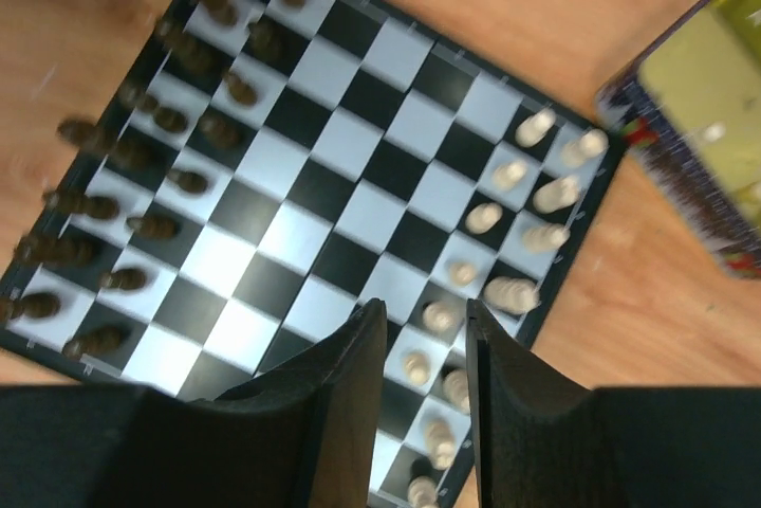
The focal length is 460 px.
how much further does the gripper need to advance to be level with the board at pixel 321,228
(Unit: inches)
About 4.0 in, forward only.
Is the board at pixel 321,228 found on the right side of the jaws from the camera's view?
No.
